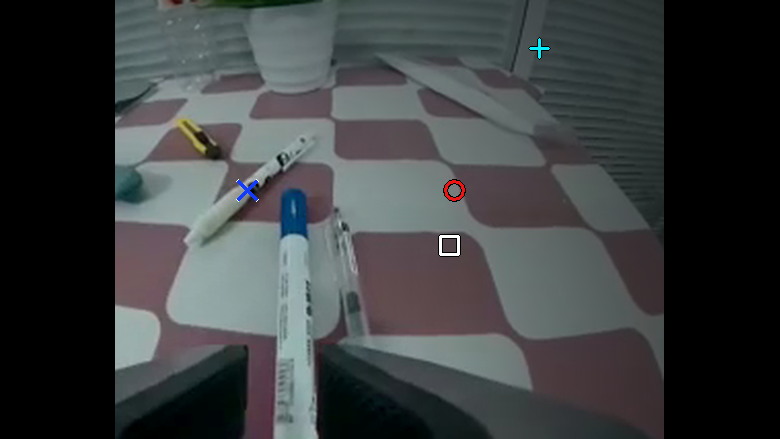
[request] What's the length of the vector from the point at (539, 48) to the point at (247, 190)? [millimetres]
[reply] roughly 513 mm
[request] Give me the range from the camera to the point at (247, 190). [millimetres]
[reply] roughly 191 mm
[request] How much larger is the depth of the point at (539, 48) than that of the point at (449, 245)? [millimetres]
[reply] roughly 279 mm
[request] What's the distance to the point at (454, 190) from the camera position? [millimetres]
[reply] roughly 228 mm
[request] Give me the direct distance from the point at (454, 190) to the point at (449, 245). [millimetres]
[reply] roughly 52 mm
